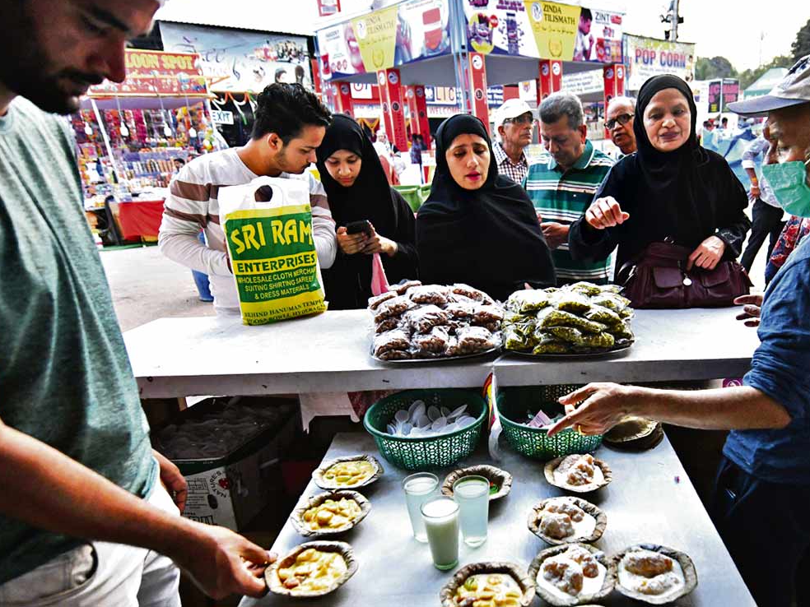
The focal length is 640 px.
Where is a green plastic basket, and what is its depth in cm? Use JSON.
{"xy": [431, 444], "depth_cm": 153.6}
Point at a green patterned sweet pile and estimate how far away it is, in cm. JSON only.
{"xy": [567, 320], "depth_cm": 155.5}
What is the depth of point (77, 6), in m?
0.86
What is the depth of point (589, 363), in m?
1.52
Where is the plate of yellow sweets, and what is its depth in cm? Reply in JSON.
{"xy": [311, 569], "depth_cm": 128.6}
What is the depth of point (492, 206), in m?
2.38
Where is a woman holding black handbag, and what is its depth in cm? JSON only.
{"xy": [668, 210], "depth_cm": 209.2}
